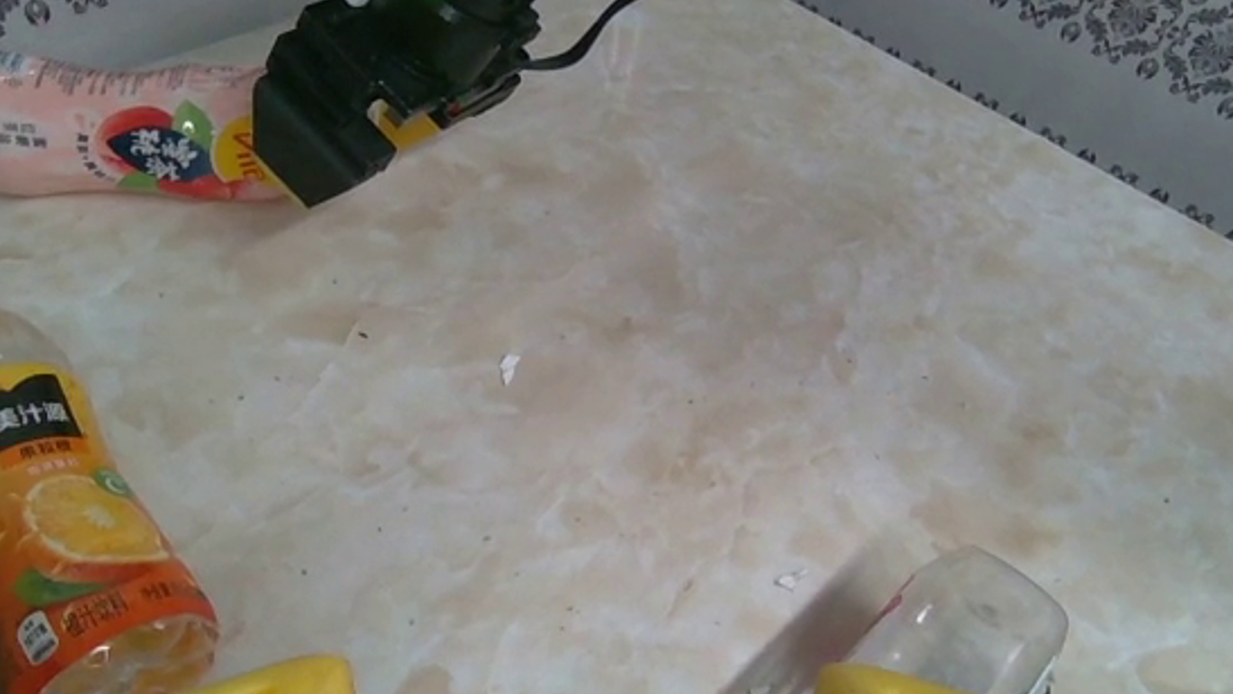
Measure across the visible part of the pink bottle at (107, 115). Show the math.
True size ≈ 6.0 cm
Edges: (106, 192), (108, 70)
Size in pixels = √((108 − 106)² + (192 − 70)²) = 122 px
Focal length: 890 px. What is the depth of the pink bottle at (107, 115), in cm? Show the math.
Depth = focal length × true size ÷ size in pixels = 890 × 6.0 ÷ 122 = 43.8 cm
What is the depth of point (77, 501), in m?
0.292
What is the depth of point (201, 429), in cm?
38.2
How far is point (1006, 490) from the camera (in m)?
0.420
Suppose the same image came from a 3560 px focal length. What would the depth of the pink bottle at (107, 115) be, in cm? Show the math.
Depth = focal length × true size ÷ size in pixels = 3560 × 6.0 ÷ 122 = 175.1 cm
